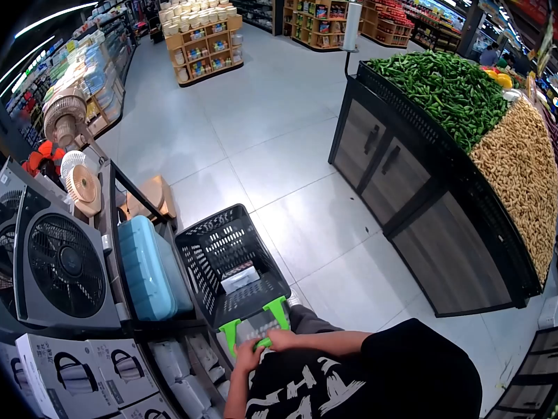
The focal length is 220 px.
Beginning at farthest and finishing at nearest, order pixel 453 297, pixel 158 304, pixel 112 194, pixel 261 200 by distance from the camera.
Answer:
pixel 261 200, pixel 453 297, pixel 158 304, pixel 112 194

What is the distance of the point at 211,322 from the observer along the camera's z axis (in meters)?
0.817

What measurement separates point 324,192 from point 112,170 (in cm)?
149.9

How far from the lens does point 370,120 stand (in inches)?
43.96

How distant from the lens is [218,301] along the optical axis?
3.420 feet

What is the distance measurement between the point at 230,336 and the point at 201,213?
46.67 inches

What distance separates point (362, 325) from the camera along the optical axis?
1.263 metres

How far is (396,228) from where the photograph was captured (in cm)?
134.7

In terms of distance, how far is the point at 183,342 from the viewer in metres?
0.781

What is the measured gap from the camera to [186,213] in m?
1.734

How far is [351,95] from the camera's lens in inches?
45.52

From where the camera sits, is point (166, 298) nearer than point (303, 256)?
Yes

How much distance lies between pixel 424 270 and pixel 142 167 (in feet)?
9.318

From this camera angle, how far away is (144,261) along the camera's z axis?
906mm

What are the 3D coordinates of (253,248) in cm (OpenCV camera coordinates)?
(-16.8, 25.3, 137.7)

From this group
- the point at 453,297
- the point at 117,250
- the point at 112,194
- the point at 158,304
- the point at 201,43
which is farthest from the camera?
the point at 201,43

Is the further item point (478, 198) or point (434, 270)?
point (434, 270)

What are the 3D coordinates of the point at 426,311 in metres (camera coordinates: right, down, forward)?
(1.111, 0.787, 1.223)

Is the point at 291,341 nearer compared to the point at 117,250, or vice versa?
the point at 291,341

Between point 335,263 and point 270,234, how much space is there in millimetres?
514

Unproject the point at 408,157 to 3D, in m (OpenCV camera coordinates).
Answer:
(0.692, -0.282, 0.986)

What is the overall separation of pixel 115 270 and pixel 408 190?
1.469 metres

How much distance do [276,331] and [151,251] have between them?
0.744 meters
